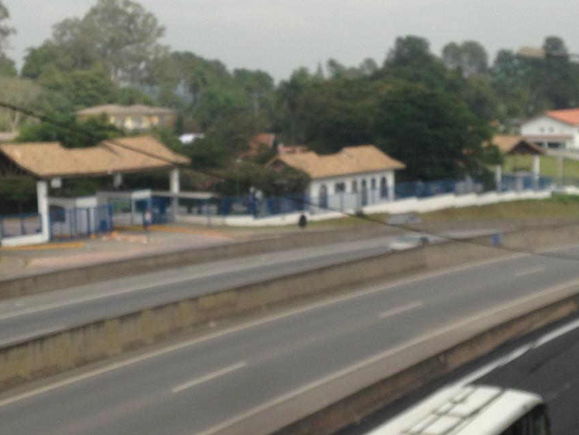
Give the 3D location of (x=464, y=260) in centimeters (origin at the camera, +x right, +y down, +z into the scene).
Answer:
(777, 194, 4652)

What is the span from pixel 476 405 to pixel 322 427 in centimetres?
522

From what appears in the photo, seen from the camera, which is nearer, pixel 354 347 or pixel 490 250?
pixel 354 347

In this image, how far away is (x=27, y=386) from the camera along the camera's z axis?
80.4ft

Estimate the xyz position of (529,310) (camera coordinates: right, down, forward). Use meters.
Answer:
(7.29, 2.82, 31.62)

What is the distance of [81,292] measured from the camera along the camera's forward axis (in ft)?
124

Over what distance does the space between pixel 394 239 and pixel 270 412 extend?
3451cm

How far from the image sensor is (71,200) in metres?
61.2

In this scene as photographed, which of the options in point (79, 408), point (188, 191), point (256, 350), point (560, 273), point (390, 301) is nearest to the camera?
point (79, 408)

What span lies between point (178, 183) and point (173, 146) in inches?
369

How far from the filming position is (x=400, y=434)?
47.2 ft

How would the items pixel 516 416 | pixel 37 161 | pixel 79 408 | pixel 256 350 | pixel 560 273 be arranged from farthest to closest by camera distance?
pixel 37 161 → pixel 560 273 → pixel 256 350 → pixel 79 408 → pixel 516 416

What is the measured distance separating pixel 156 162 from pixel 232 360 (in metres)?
42.3

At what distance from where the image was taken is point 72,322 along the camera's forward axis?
3207cm

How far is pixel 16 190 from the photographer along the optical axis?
61.5 metres

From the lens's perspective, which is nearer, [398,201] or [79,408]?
[79,408]

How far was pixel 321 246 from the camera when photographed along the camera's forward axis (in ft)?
177

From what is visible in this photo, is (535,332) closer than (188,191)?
Yes

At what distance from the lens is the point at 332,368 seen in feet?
86.8

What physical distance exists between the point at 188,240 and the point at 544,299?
83.8ft

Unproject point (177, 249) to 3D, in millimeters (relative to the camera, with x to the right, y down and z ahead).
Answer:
(-5218, 1501, 49496)

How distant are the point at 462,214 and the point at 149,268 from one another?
3962cm

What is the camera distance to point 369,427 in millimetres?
21153
